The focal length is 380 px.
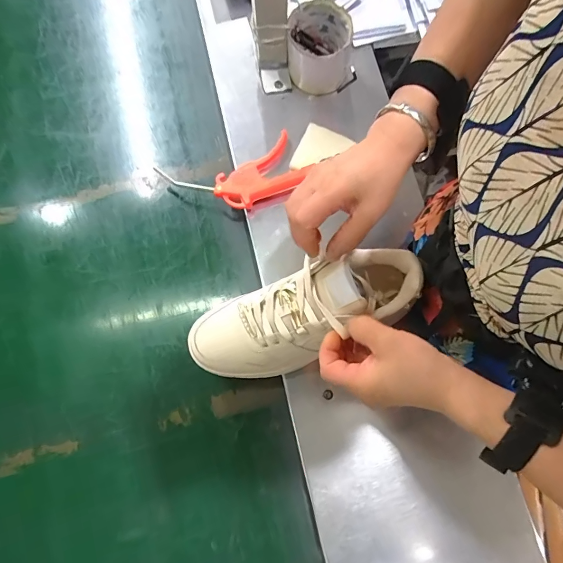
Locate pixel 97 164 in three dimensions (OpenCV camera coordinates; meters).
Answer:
(-0.246, -0.155, 0.549)

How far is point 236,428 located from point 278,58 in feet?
1.641

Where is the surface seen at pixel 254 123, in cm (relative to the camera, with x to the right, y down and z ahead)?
(-3.5, -21.8, 55.4)

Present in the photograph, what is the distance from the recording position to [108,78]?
0.600 meters

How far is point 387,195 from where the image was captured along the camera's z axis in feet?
1.029

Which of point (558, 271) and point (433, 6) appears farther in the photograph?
point (433, 6)

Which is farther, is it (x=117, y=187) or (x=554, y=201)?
(x=117, y=187)

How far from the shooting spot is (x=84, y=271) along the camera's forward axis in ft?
1.696

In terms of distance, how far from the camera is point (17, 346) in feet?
1.561

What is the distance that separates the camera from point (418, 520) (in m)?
0.396

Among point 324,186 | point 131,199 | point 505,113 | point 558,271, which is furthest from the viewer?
point 131,199

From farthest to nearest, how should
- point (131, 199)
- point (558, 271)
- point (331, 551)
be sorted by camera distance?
point (131, 199), point (331, 551), point (558, 271)

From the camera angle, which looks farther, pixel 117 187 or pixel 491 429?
pixel 117 187

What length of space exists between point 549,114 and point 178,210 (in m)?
0.441

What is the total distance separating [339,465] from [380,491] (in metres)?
0.056

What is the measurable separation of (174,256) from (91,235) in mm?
105

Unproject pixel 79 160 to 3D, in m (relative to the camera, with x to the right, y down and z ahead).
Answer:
(-0.273, -0.163, 0.558)

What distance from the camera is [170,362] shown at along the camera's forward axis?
473mm

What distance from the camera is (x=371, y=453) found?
41.1 cm

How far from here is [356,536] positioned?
39.1 centimetres

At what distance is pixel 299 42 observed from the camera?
50.5 cm

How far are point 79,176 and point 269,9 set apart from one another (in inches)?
12.75

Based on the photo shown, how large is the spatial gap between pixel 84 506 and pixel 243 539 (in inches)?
7.27
